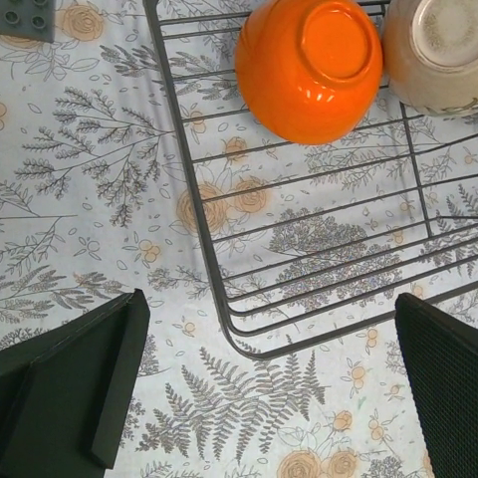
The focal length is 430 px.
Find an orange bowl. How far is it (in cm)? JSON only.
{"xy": [309, 42], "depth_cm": 28.1}
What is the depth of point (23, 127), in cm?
29.8
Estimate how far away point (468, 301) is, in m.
0.420
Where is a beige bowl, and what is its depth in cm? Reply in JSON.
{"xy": [458, 42], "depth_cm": 28.3}
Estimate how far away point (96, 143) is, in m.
0.313
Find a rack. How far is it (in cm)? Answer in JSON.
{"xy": [373, 214], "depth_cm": 38.5}
